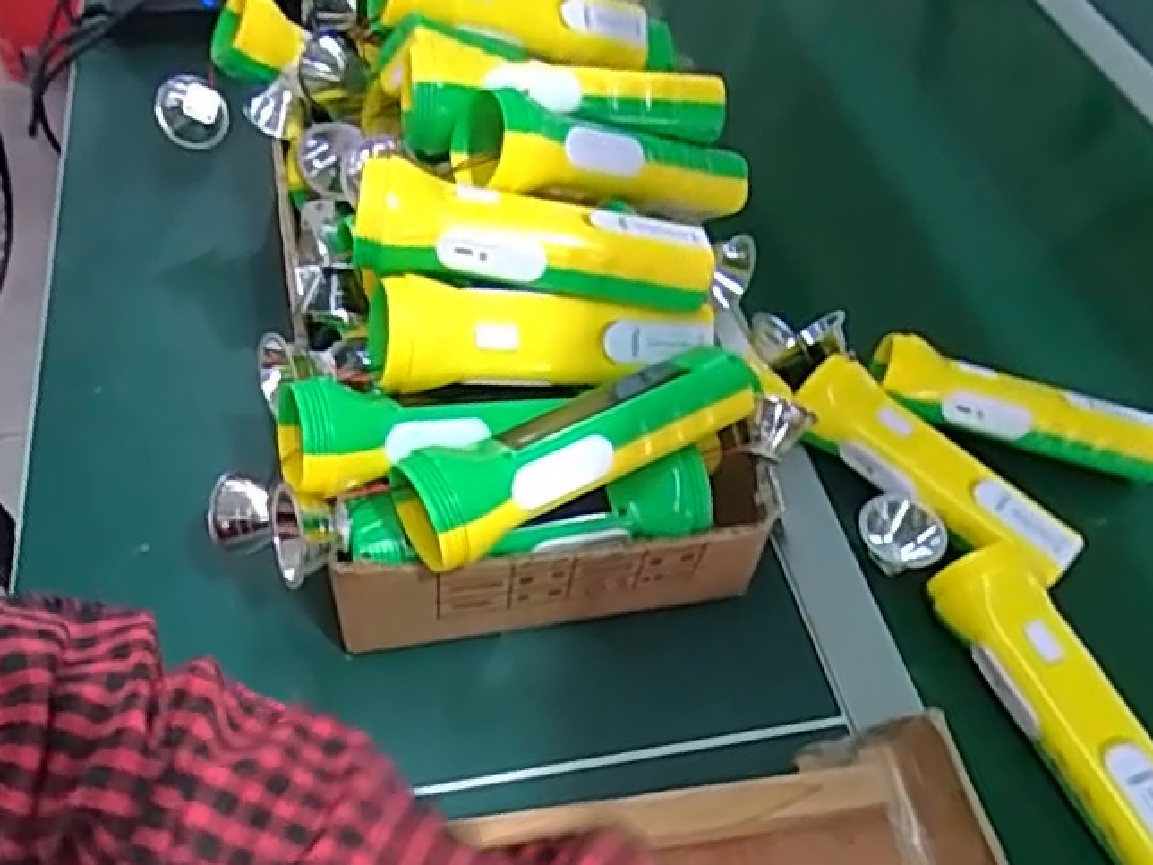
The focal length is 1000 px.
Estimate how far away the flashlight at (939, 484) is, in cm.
54.0
